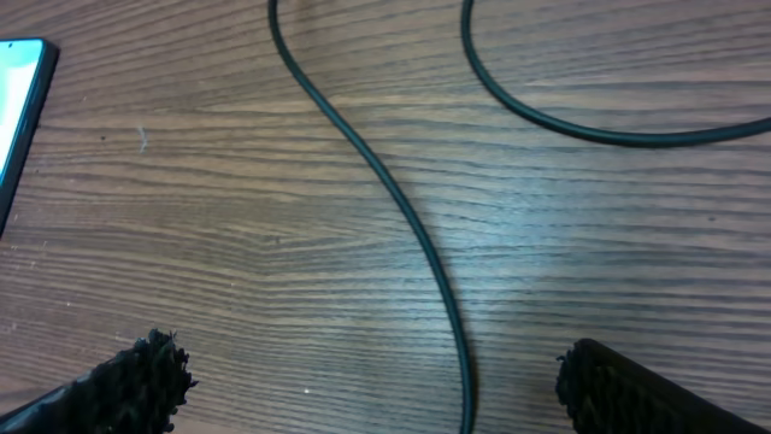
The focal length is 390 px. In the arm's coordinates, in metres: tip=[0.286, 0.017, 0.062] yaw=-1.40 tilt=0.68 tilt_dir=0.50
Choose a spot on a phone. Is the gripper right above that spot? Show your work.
Phone: at (28, 54)
Where the gripper would land: (427, 332)
Offset right in the image ≈ -0.271 m
Offset up in the image ≈ 0.177 m
Image right, in the arm's axes = (cos(yaw), sin(yaw)) = (cos(-1.40), sin(-1.40)) = (0.170, -0.985)
Image up, in the arm's axes = (-sin(yaw), cos(yaw)) = (0.985, 0.170)
Move = offset right · image right + offset up · image up = -0.271 · (0.170, -0.985) + 0.177 · (0.985, 0.170) = (0.128, 0.297) m
New position = tip + move = (0.286, 0.017) + (0.128, 0.297) = (0.414, 0.314) m
Distance to move = √(0.128² + 0.297²) = 0.323 m
Lined up (within 0.02 m)? 0.323 ≥ 0.02, so no
